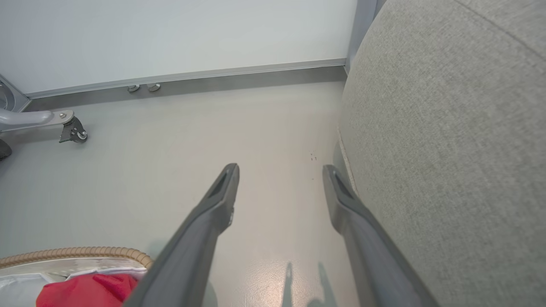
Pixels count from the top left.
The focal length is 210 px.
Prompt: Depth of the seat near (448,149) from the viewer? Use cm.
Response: 12.9 cm

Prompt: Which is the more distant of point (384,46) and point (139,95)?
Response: Point (139,95)

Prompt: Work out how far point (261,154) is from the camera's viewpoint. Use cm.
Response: 47.1 cm

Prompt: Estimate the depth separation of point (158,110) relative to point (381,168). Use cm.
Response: 38.8 cm

